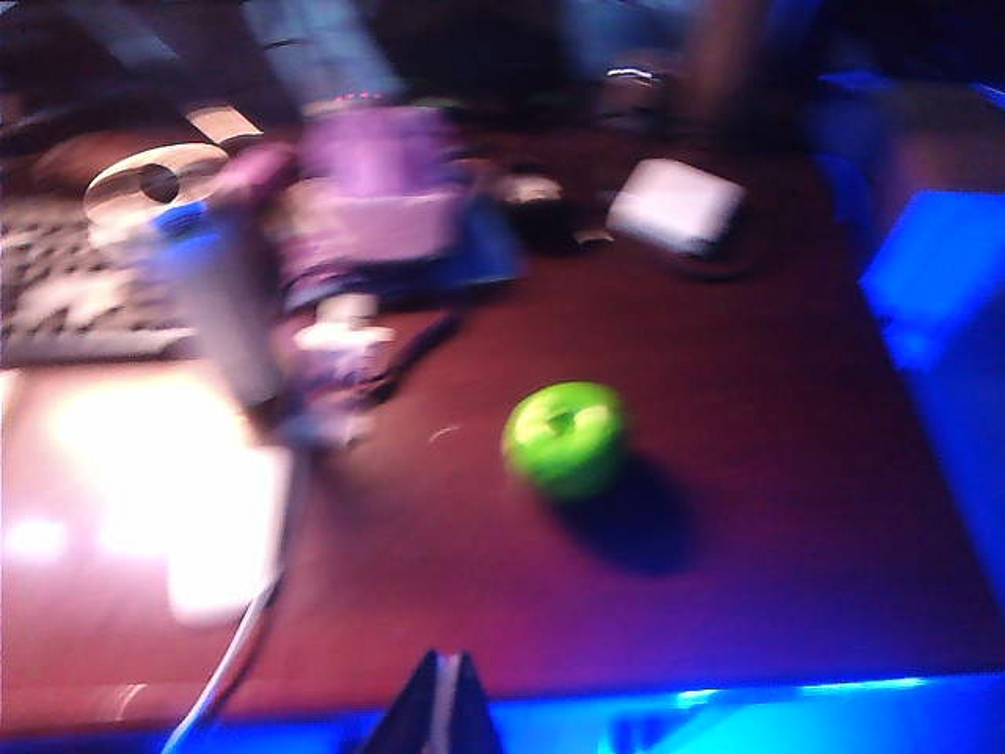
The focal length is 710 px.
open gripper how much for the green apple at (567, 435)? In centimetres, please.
8.2 cm
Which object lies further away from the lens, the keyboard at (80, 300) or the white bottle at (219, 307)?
the keyboard
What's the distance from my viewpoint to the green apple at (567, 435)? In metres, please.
0.472 m
